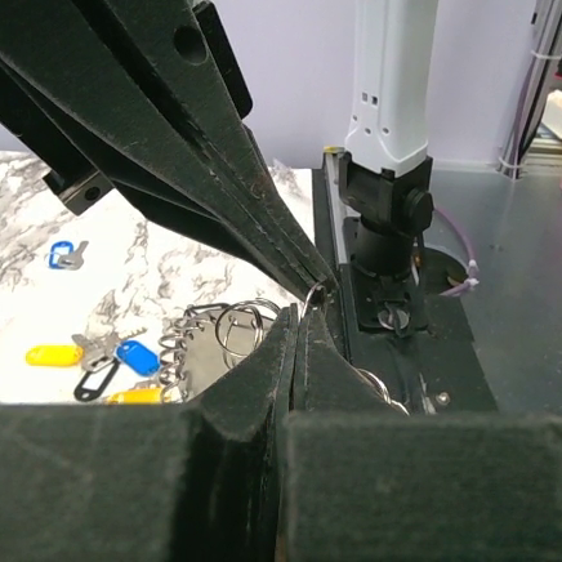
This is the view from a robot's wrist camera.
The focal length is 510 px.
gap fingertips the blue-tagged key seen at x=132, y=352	33.9 cm
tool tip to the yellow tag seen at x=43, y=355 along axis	13.1 cm
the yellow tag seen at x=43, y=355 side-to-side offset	left by 23.4 cm
